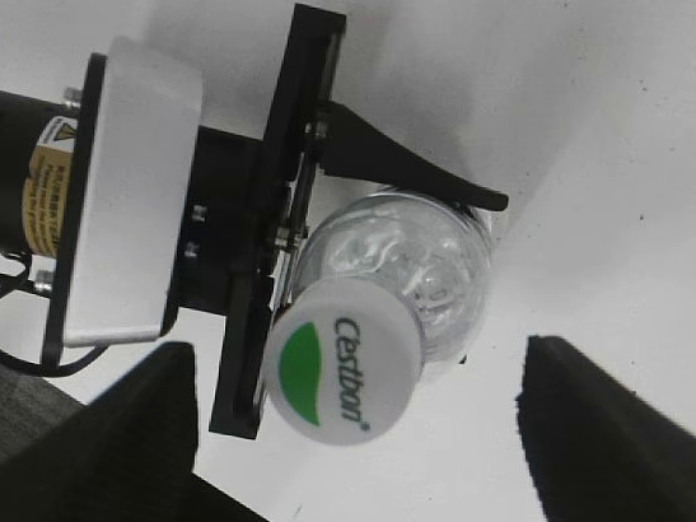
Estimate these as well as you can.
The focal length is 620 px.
Comparing how far the cap at (336, 376) and the point at (509, 369) are from the camera, the farther is the point at (509, 369).
Of the pair the point at (192, 242) and the point at (678, 26), the one farther out is the point at (678, 26).
Out of the point at (317, 74) and the point at (59, 464), closest to the camera is the point at (59, 464).
From the lens, the point at (278, 346) is about 4.9 inches away.
The point at (117, 287) lies at roughly 5.9 inches from the camera.
